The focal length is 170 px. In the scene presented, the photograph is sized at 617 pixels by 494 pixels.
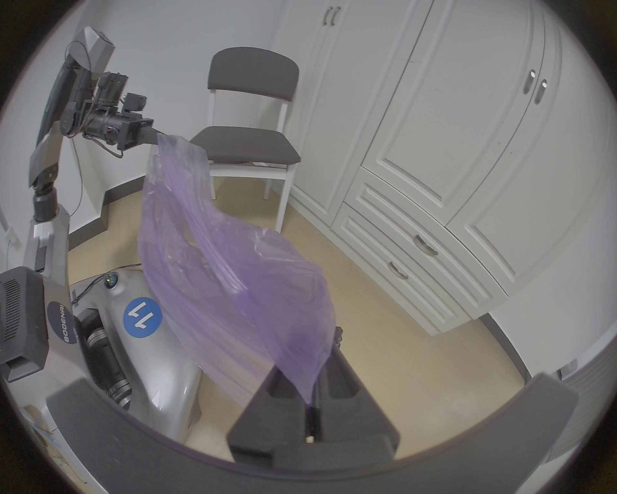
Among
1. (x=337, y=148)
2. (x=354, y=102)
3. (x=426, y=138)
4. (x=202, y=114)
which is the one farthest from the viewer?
(x=202, y=114)

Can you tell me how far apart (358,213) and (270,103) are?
32.57 inches

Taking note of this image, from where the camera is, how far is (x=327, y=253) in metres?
0.880

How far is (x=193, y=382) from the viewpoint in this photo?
0.767 feet

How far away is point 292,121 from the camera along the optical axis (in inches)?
29.16

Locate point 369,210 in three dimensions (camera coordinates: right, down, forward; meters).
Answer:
(0.264, -0.160, 0.683)

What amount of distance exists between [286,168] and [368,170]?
324 millimetres

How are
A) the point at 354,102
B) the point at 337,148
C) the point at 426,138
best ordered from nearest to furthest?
the point at 426,138 < the point at 354,102 < the point at 337,148

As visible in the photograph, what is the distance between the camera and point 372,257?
2.549 feet

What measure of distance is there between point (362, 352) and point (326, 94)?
1.087 meters

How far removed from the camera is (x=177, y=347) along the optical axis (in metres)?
0.250

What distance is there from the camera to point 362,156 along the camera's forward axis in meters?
0.602

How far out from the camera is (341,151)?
25.75 inches

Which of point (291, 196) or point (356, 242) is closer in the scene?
point (356, 242)

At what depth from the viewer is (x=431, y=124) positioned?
1.247 feet

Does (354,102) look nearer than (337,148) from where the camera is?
Yes

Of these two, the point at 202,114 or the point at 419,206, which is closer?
the point at 419,206

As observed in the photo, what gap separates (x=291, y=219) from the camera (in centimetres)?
98.1

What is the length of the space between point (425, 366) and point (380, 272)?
1.720 ft

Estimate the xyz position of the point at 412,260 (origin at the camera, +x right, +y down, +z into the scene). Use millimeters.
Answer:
(436, 54, 631)

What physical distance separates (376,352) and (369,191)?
66.8 centimetres

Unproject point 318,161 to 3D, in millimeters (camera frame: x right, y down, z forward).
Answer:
(50, -421, 757)

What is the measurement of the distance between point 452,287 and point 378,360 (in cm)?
42.3
